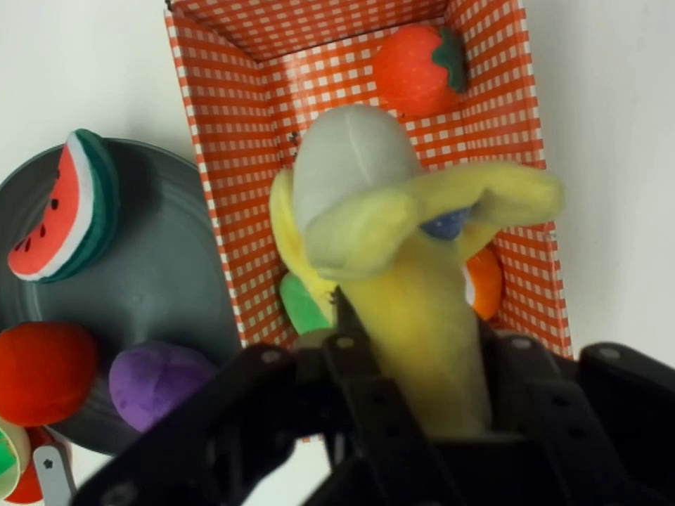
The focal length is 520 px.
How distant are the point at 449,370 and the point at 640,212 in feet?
1.030

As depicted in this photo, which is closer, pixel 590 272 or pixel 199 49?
pixel 199 49

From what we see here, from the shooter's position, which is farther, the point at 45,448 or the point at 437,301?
the point at 45,448

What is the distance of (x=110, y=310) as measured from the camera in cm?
41.4

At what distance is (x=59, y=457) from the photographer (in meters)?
0.372

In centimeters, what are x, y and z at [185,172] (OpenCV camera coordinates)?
(-10.9, -5.8, 36.3)

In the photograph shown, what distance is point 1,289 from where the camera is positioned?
40.8 centimetres

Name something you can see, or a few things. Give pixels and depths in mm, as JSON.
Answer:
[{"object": "toy", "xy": [432, 317], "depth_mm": 132}]

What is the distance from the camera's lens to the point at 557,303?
0.281 meters

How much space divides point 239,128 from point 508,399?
0.253 meters

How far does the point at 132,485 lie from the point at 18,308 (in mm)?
411

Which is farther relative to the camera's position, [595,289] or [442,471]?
[595,289]

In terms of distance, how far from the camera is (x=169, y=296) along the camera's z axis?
0.408m

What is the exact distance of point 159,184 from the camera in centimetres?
38.2

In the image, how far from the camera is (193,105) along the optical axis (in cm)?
28.0

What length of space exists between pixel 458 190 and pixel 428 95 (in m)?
0.187

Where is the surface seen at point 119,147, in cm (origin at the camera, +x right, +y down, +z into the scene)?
(-15.5, -7.5, 35.8)

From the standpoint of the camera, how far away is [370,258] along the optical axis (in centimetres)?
13.4
